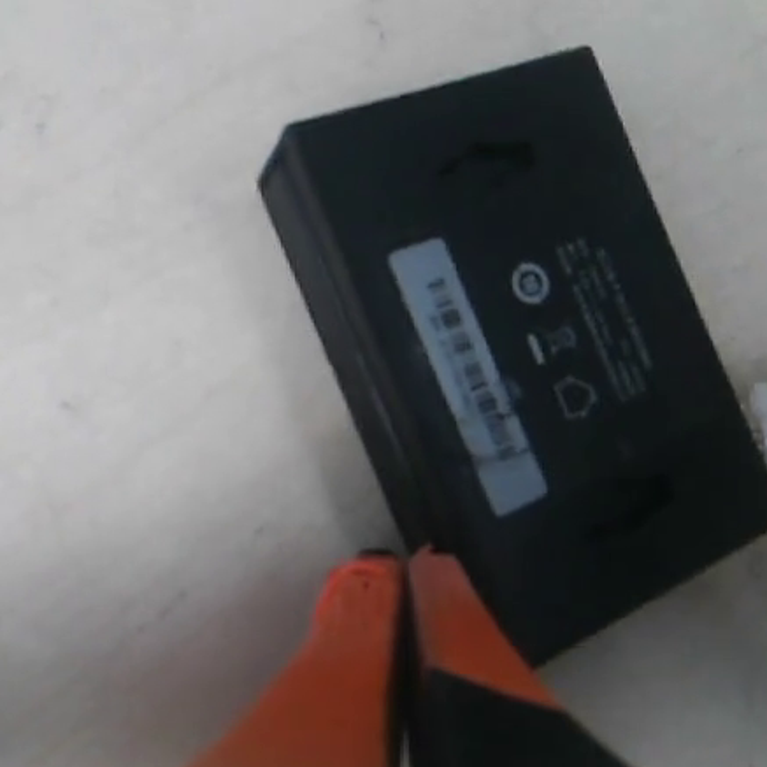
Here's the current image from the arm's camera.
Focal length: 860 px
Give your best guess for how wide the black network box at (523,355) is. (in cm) roughly 5.5 cm
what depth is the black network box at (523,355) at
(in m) roughly 0.122 m
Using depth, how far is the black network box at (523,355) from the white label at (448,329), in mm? roughly 12 mm
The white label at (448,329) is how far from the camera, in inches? roughly 4.7 in
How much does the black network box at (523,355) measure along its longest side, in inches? roughly 3.1 in
